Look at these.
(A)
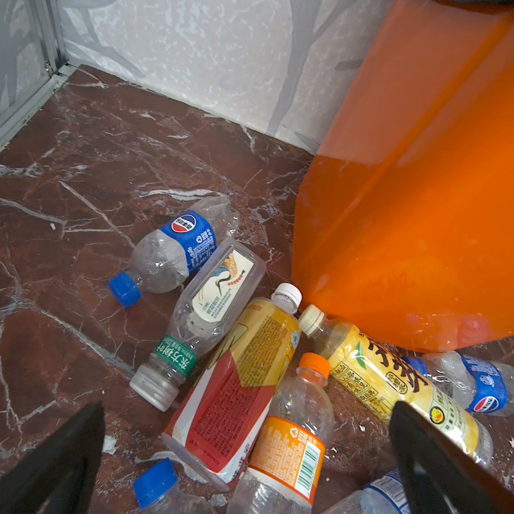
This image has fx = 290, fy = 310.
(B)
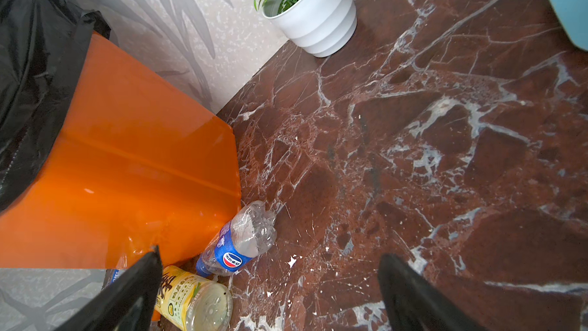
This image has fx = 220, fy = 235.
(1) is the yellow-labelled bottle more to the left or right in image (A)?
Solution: right
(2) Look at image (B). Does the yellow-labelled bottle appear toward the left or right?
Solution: left
